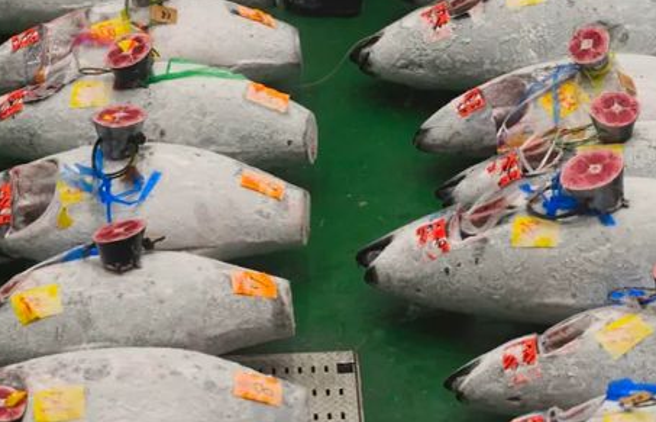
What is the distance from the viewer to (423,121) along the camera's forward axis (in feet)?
23.3

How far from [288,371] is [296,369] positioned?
0.09 ft

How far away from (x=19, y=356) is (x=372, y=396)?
42.9 inches

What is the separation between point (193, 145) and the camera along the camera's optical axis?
21.0ft

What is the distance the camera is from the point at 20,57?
6968 millimetres

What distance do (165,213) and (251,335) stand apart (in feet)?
1.68

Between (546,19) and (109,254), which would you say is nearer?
(109,254)

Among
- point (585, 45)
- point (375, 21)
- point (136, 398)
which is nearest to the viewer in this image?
point (136, 398)

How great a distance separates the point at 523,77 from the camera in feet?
21.5

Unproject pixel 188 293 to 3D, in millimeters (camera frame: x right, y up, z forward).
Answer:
(-417, -248, 5711)

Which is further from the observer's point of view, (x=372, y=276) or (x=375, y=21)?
(x=375, y=21)

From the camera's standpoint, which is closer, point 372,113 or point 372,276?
point 372,276

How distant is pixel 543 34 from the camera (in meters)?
6.76

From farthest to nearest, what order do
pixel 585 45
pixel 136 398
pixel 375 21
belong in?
pixel 375 21 > pixel 585 45 > pixel 136 398

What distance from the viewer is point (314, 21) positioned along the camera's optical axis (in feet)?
25.1

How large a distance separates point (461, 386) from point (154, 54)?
1.76 meters

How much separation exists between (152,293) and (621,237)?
141 cm

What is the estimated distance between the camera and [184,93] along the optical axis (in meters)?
6.44

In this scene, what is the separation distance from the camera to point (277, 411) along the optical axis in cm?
542

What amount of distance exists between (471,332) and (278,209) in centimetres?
74

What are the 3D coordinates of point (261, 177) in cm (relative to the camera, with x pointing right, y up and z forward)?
(-22, 11, 621)

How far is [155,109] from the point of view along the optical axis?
641cm

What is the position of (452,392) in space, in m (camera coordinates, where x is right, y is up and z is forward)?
(0.38, -0.56, 5.84)
